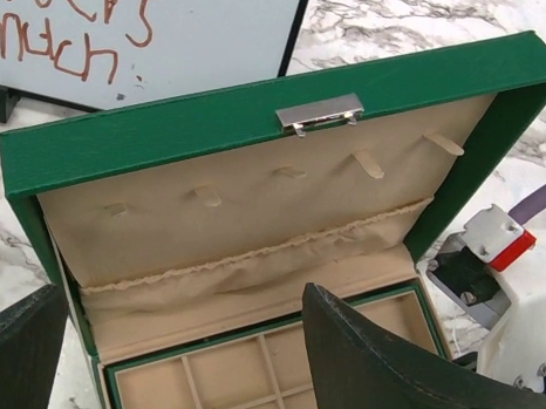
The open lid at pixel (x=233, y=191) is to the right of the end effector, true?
Yes
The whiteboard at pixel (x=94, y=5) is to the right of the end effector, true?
No
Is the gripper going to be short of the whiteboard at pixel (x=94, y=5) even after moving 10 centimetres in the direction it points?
Yes
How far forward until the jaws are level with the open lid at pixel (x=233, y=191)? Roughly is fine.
About 9 centimetres along the axis.
